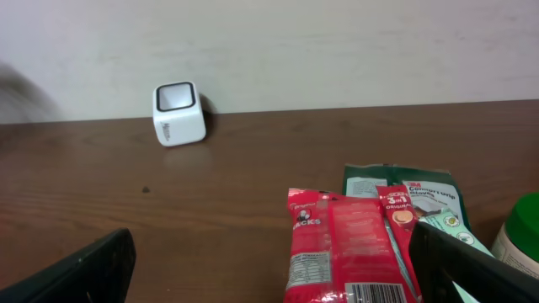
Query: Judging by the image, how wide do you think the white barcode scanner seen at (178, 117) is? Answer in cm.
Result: roughly 8.5 cm
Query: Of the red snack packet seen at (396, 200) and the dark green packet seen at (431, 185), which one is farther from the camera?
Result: the dark green packet
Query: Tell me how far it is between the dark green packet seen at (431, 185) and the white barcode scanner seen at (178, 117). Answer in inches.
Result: roughly 15.7 in
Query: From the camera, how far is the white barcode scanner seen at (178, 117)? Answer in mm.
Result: roughly 479 mm
